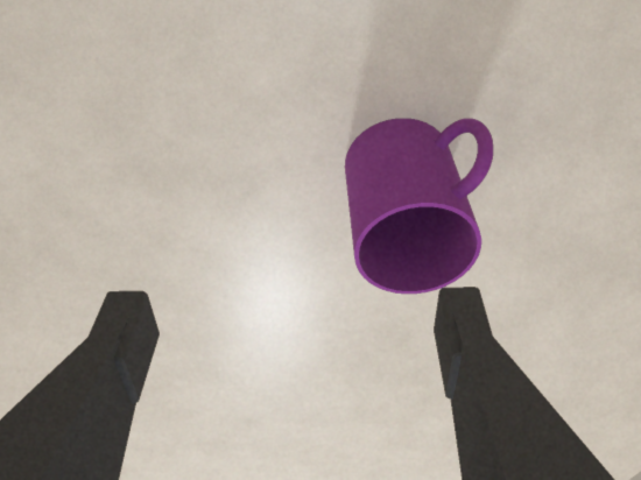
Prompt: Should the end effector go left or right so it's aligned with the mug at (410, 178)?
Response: Right for the mug at (410, 178).

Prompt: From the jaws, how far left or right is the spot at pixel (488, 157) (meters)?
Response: Around 0.103 m right.

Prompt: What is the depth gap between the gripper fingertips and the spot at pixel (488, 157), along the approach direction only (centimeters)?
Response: The spot at pixel (488, 157) is 19.5 cm ahead.

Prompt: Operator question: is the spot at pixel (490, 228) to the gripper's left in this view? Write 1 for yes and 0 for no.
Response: 0

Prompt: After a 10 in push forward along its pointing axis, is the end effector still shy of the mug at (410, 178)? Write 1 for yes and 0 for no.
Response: 0

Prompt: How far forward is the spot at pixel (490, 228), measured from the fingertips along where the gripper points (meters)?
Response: Approx. 0.277 m.

